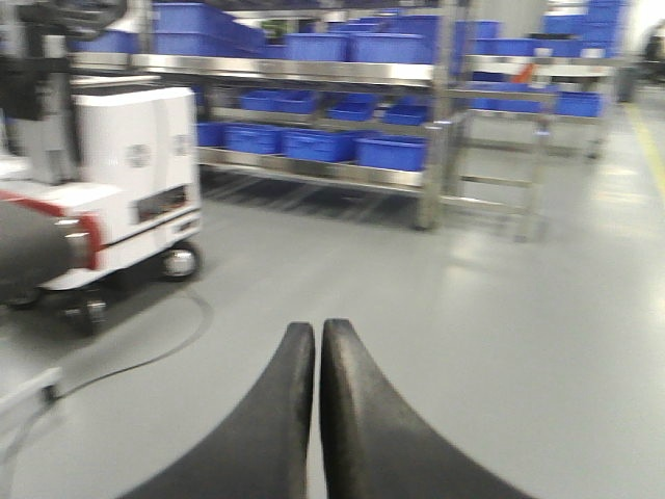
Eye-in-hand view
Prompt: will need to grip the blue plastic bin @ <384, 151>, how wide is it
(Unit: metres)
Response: approx. 0.177 metres

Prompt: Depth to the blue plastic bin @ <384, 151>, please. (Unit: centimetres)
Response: approx. 279.7 centimetres

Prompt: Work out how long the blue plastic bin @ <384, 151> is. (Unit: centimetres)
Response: approx. 36.5 centimetres

